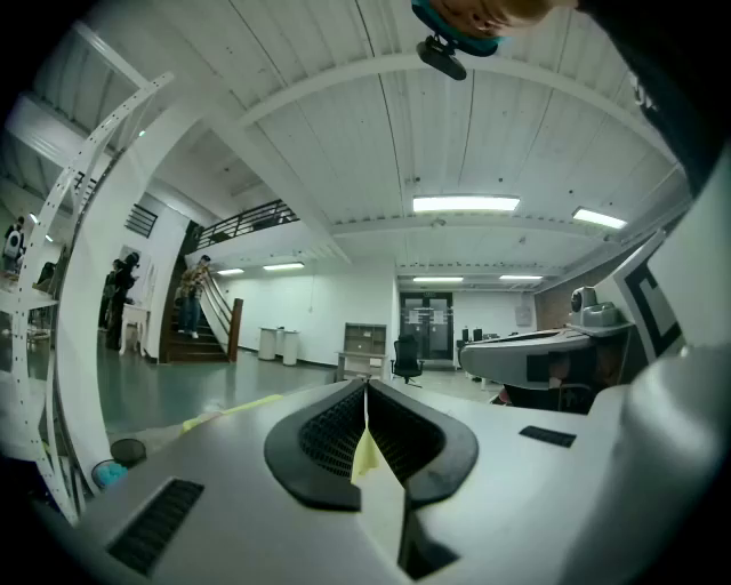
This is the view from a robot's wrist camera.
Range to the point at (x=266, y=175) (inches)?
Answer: 60.9in
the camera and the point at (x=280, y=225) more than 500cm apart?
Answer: nope
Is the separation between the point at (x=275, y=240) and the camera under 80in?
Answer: nope
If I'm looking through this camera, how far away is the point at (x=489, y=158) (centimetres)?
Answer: 132.6cm
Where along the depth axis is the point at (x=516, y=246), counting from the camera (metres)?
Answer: 2.919m
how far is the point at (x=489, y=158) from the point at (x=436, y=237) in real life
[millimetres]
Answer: 1770mm
